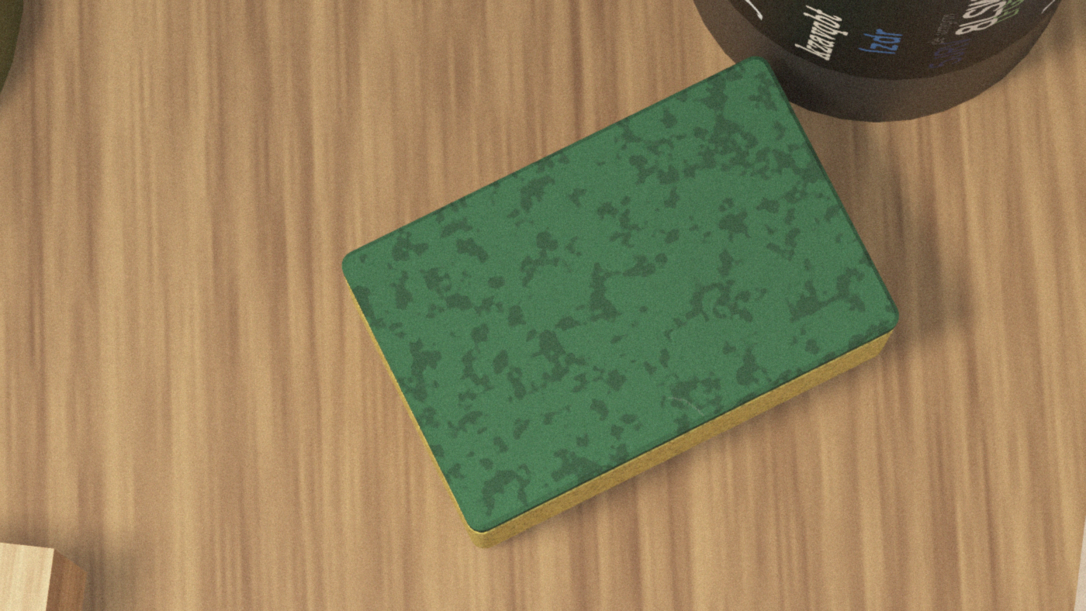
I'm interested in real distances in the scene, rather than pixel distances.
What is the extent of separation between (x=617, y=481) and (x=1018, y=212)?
108mm

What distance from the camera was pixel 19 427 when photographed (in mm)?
755

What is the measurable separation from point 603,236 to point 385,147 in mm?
68

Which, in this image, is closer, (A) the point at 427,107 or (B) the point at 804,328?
(B) the point at 804,328

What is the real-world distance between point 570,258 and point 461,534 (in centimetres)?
7.0

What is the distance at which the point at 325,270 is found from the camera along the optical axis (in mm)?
761

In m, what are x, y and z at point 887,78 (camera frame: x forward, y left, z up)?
(0.726, -0.072, 0.048)

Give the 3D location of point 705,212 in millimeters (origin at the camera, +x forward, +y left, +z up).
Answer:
(723, -34, 20)

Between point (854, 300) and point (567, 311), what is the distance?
60 mm

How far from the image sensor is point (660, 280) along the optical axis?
2.364 ft

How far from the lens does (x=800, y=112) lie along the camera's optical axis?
30.19 inches

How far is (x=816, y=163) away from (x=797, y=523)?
3.22 inches

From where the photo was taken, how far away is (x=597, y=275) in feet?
2.37

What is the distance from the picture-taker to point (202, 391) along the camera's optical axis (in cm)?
75.6

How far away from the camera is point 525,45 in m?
0.77

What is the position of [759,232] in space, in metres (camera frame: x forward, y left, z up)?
(0.722, -0.045, 0.015)

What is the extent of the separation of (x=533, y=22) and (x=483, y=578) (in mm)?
125

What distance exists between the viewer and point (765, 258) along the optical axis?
28.40 inches

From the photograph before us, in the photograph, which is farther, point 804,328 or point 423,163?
point 423,163

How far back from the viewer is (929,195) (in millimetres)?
763
